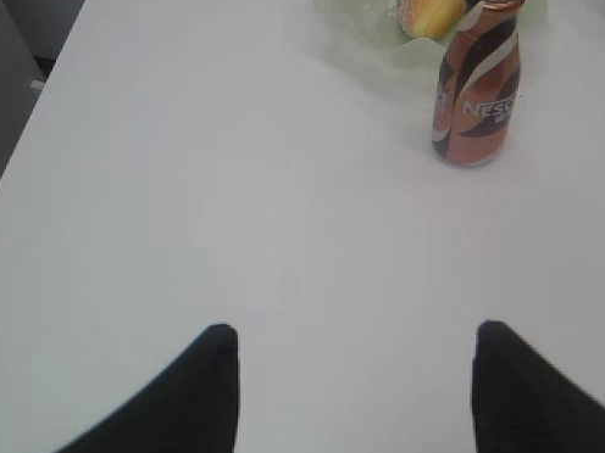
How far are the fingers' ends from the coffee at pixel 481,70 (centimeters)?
32.1 cm
